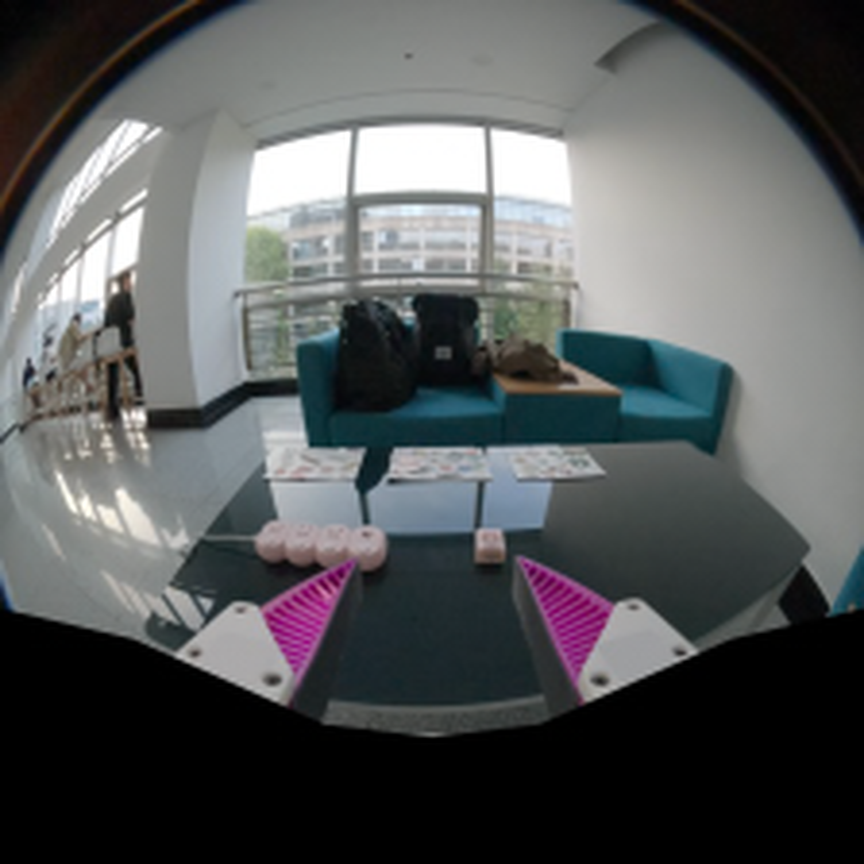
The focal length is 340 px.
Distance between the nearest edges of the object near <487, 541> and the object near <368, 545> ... 11.9 centimetres
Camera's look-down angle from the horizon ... 23 degrees
